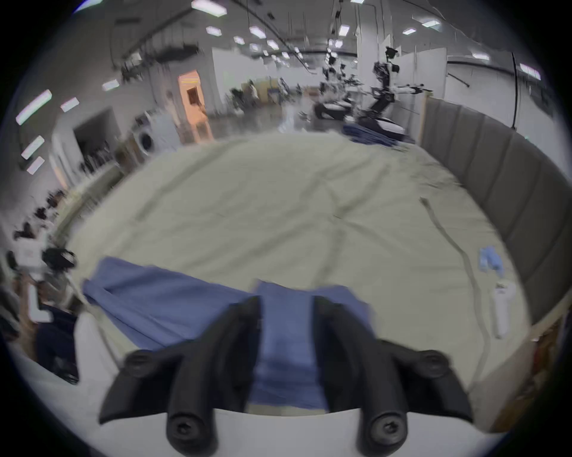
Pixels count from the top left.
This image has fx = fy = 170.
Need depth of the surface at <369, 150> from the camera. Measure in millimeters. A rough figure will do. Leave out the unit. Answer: 712
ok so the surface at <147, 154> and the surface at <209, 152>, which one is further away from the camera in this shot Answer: surface at <147, 154>
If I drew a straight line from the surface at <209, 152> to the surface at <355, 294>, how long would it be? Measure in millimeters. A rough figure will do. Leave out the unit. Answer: 1027
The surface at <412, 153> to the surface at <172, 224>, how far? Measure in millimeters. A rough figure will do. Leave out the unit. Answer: 1140
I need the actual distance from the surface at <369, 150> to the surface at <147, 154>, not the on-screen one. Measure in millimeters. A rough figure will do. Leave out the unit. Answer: 3351
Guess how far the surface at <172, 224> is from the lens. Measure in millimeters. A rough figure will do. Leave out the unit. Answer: 423
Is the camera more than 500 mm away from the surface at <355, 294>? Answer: No
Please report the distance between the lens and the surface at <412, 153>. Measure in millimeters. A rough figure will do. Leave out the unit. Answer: 706
